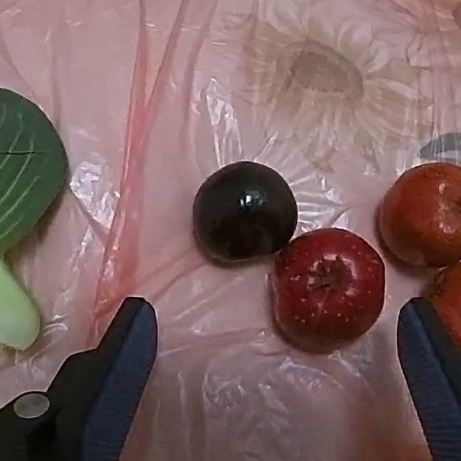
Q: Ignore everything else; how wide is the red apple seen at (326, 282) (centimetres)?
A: 2.9 centimetres
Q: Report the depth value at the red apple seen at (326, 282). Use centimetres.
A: 12.1 centimetres
